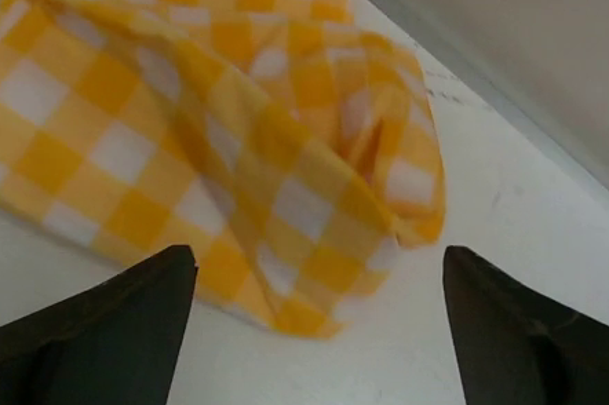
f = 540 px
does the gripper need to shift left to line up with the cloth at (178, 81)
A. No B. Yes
B
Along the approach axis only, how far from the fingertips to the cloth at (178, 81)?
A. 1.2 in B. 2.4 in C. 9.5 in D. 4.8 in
D
